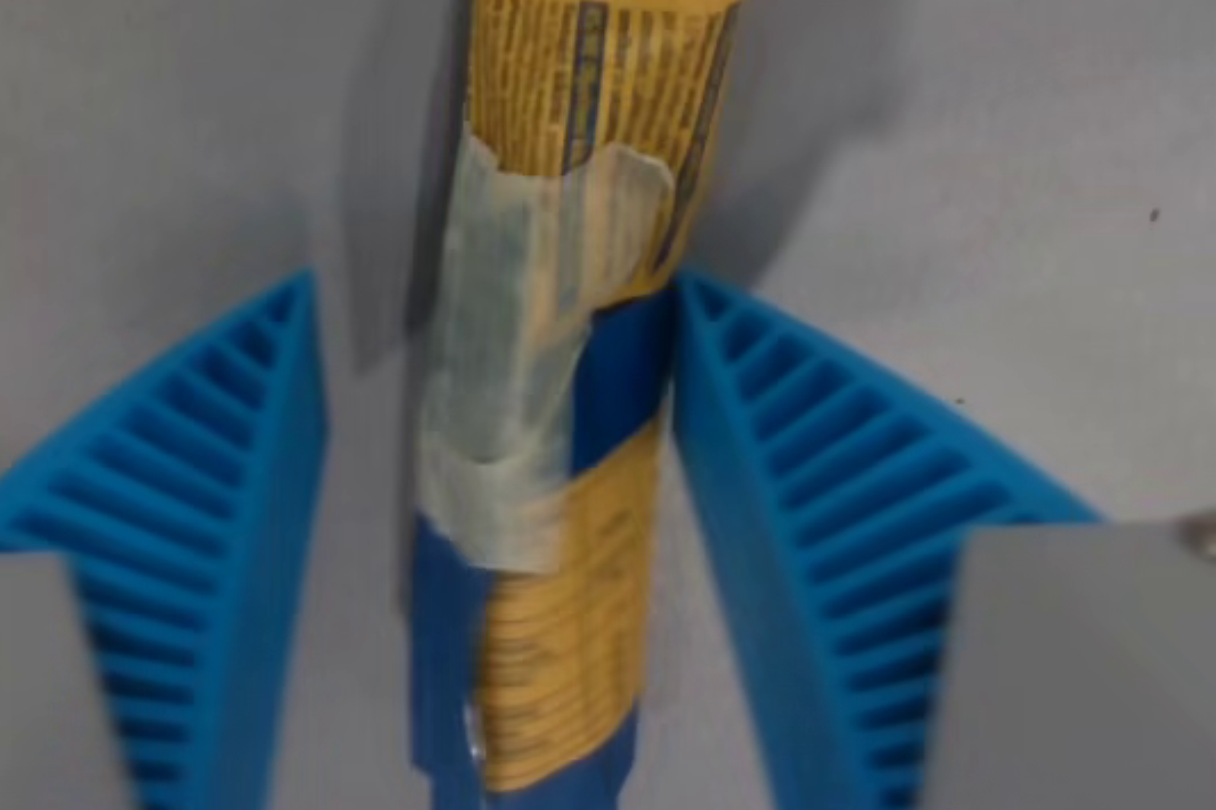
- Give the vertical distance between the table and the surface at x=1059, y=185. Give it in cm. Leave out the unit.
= 0.0
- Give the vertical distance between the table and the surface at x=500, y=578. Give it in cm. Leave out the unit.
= 3.4
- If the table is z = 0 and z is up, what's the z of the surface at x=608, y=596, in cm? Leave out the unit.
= 2.5
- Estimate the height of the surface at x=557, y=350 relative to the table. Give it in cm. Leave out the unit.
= 3.2
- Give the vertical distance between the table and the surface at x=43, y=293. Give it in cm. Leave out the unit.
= 0.0
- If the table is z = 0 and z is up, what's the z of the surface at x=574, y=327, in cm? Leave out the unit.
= 3.1
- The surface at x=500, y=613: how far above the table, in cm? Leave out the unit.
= 3.4
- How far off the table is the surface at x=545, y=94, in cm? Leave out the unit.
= 3.2
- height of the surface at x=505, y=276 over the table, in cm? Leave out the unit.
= 3.2
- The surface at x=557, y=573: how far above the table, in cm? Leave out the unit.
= 3.2
